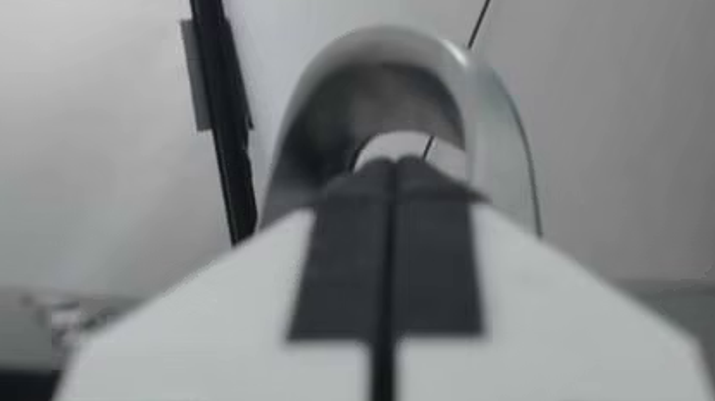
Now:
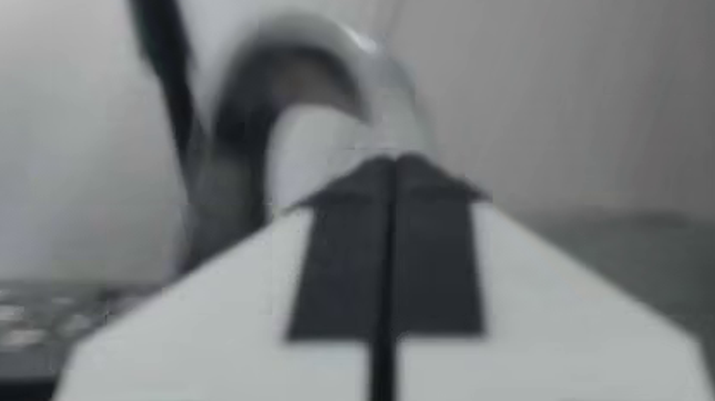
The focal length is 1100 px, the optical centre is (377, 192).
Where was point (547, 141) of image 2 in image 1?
[615, 215]
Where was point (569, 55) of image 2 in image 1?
[644, 126]
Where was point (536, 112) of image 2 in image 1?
[606, 185]
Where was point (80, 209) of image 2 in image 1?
[125, 268]
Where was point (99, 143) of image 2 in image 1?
[150, 203]
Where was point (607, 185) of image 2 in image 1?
[679, 262]
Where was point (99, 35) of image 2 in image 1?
[158, 94]
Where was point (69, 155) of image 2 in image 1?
[119, 213]
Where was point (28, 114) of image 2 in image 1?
[82, 169]
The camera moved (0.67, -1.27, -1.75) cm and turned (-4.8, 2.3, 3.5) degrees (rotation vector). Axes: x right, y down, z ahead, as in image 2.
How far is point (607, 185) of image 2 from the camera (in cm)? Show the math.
In image 1: (679, 262)
Lens distortion: small
Without the rotation = (679, 262) rotated by (4.8, -2.3, -3.5) degrees = (633, 153)
Disparity in y = 153 − 185 = -32 px
Pixels from centre = 153 − 192 = -39 px
Depth = (focal length × move down − pixels from centre × move ahead) / disparity = (1100 × (-1.27) − (-39) × (-1.75)) / (-32) = (-1397 − 68.25) / (-32) = -1465.25 / (-32) = 45.8 cm
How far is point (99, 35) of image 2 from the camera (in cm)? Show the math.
In image 1: (158, 94)
Lens distortion: small
Without the rotation = (158, 94) rotated by (4.8, -2.3, -3.5) degrees = (101, 14)
Disparity in y = 14 − 35 = -21 px
Pixels from centre = 14 − 192 = -178 px
Depth = (focal length × move down − pixels from centre × move ahead) / disparity = (1100 × (-1.27) − (-178) × (-1.75)) / (-21) = (-1397 − 311.5) / (-21) = -1708.5 / (-21) = 81.4 cm
